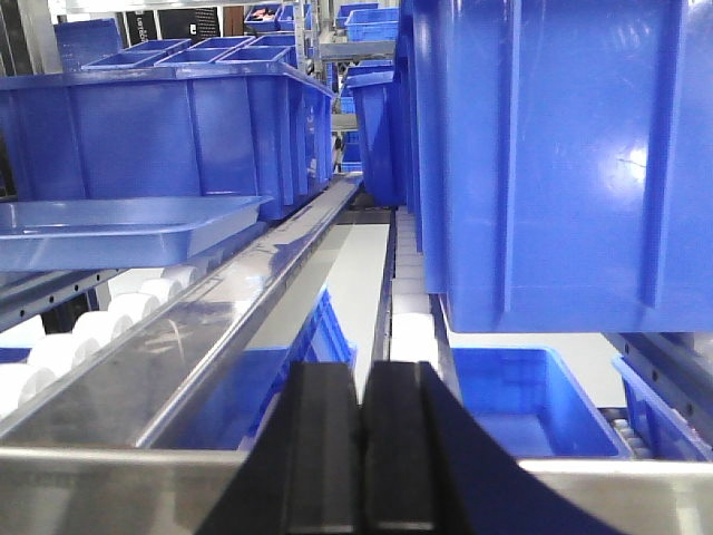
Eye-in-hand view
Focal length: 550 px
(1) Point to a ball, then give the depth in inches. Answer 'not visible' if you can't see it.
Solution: not visible
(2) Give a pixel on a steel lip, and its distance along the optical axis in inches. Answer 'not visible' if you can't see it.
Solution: 113,489, 6.5 inches
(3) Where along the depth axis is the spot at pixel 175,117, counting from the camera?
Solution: approx. 24.2 inches
